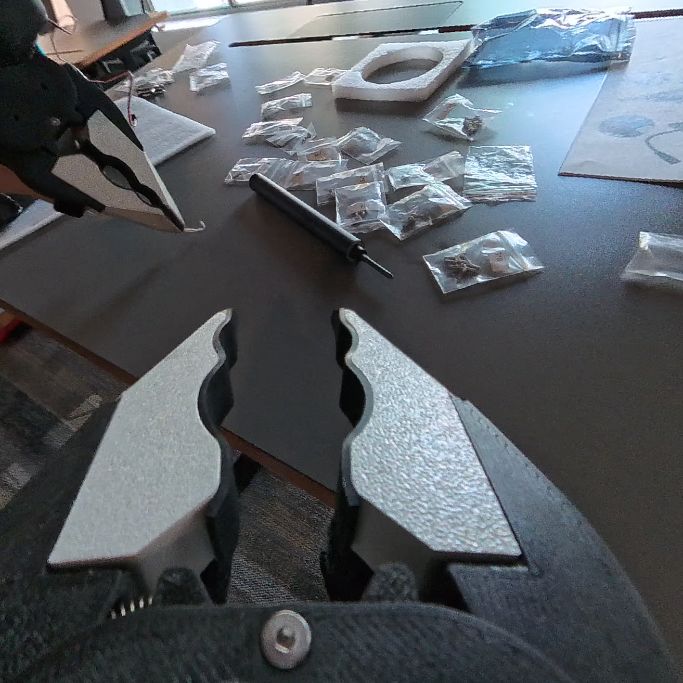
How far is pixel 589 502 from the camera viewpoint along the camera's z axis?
0.607 ft

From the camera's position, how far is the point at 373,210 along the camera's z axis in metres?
0.334

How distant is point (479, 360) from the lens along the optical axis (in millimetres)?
237

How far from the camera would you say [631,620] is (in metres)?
0.060

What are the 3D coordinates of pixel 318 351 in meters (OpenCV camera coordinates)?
(-0.017, 0.007, 0.257)

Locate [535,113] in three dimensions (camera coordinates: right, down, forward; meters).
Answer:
(0.164, -0.199, 0.394)

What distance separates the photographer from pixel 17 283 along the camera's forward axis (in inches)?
14.18

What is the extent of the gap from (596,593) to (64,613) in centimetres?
7.3

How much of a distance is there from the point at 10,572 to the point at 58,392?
200.1cm

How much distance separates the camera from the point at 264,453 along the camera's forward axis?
0.222 metres

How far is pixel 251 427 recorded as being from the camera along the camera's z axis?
22.9 cm

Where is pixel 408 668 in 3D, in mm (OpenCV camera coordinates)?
(7, 37, 48)

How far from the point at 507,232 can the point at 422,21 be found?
486mm

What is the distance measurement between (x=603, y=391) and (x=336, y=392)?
12.8cm

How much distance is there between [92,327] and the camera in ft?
0.996

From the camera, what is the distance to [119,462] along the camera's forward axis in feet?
0.240
